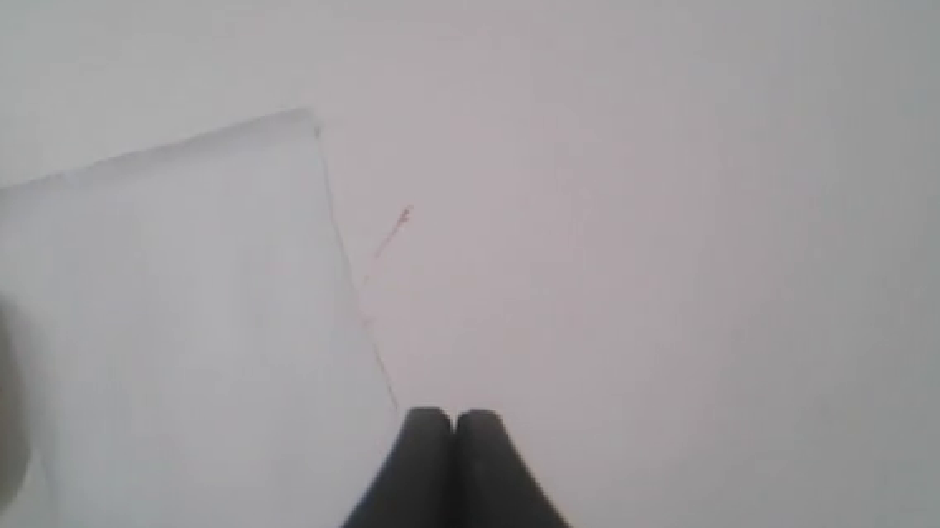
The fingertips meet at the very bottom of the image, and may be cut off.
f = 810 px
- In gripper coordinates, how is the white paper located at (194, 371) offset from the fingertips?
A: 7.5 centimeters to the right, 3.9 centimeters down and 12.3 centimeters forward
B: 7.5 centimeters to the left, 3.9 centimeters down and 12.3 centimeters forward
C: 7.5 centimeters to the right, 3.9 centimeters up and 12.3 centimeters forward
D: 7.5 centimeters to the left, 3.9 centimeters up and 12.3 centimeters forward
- B
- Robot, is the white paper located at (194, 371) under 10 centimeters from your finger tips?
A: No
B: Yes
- A
